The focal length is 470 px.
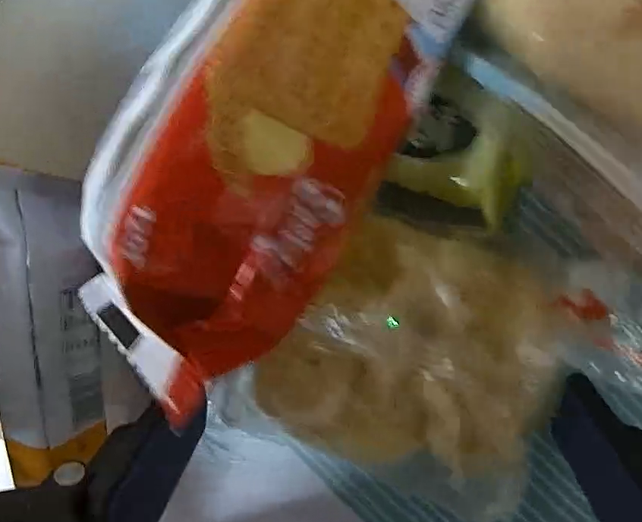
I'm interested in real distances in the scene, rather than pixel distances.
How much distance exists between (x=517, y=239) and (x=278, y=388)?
7.3cm

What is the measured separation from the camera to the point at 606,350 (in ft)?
0.336

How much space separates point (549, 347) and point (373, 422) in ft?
0.160

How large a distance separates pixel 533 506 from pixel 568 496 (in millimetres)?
10

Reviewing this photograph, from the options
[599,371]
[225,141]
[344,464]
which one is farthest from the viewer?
[344,464]

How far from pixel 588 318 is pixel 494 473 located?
0.049 meters

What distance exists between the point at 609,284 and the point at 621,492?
58 millimetres

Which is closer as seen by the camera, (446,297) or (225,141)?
(225,141)

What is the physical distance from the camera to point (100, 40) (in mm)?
181

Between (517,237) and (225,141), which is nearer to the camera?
(225,141)

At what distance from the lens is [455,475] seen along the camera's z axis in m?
0.113

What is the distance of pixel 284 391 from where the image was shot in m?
0.115

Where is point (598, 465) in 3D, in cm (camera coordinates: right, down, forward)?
(5.5, 4.2, 7.5)

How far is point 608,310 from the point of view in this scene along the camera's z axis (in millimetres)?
103

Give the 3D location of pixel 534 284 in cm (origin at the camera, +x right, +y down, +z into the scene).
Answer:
(5.4, 0.6, 10.9)

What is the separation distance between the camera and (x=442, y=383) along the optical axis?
0.109 metres

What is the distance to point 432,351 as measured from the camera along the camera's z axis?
0.109 m

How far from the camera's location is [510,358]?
0.107 m

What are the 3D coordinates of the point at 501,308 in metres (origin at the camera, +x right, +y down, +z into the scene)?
(0.044, 0.012, 0.108)

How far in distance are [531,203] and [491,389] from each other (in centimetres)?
5.0

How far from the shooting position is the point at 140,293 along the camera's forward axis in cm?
8.0

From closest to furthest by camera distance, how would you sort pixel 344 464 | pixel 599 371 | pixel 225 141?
1. pixel 225 141
2. pixel 599 371
3. pixel 344 464
